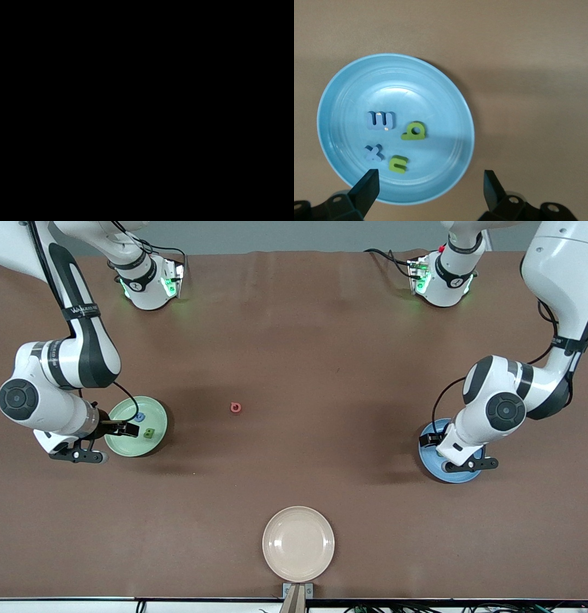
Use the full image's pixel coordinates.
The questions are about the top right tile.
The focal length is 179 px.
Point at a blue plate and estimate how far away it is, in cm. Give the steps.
Location: (431, 92)
Opposite edges: (323, 91), (467, 165)
Size in pixels = sqrt((467 - 323)**2 + (165 - 91)**2) = 162 px
Actual size ~ 19.8 cm
Depth = focal length * actual size / size in pixels = 179 * 19.8 / 162 = 21.9 cm
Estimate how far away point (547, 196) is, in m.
0.258
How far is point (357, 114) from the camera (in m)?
0.240
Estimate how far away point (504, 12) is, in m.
0.203
